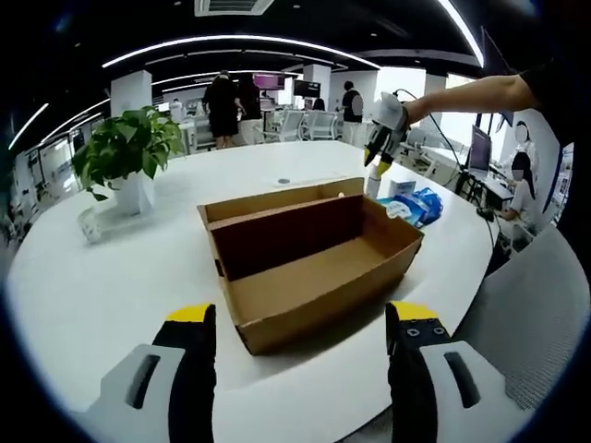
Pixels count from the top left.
sensor-to-point at x=258, y=365 distance (m): 0.181
the point at x=258, y=365 distance from the point at x=430, y=212 (m): 0.530
the point at x=430, y=212 observed depth (m): 0.458
the point at x=295, y=348–the point at x=435, y=164 distance (m): 2.589
the point at x=174, y=100 camera range (m): 4.288
range to the point at x=307, y=216 (m): 0.323
proximity winner the point at x=247, y=329 vs the point at x=295, y=348: point at x=247, y=329
